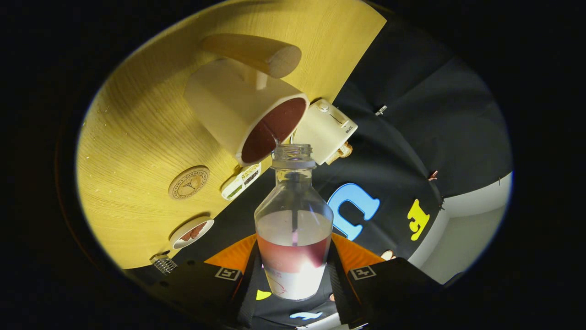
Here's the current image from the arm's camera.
(1) Range to the point at (180, 227), in meters? Number only.
Solution: 0.284
(2) Guess how far the small white packet at pixel (241, 181) is from the lens. [meters] Number only.
Solution: 0.409
(3) Please give distance of the point at (297, 208) from the cream cup at pixel (238, 110). [meters] Number only.
Solution: 0.082
(4) Camera-to-point at (385, 158) range, in meters? Number only.
Solution: 0.892
(5) Estimate the distance from the camera to the round wooden coaster at pixel (188, 182). [meters] Number only.
Solution: 0.213
(6) Tell me how far into the scene the cream cup at pixel (238, 110) sits, measured from the camera. [meters] Number only.
Solution: 0.082
(7) Depth ordering question: the point at (370, 219) in front of the cream box-shaped timer at pixel (326, 131) relative to the camera? Yes or no?
Solution: no
